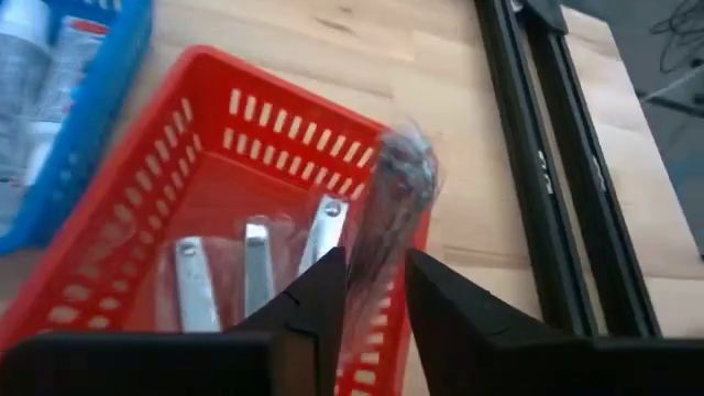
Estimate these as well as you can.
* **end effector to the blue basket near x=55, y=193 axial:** 17 mm
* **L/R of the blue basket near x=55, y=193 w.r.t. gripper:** left
